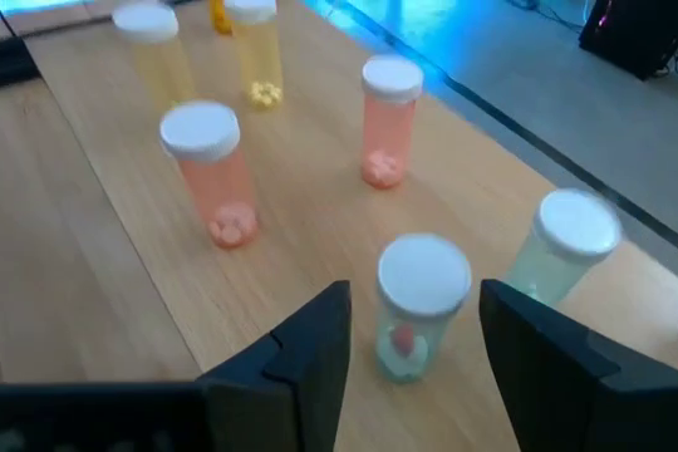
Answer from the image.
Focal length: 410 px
does the pink bottle seen at (x=391, y=73) fall within 60 millimetres of gripper tips -> no
Which way to the cap seen at (x=201, y=133) from the tool tip, left or right? -> left
how far do the fingers have to go forward to get to the cap seen at (x=201, y=133) -> about 47 millimetres
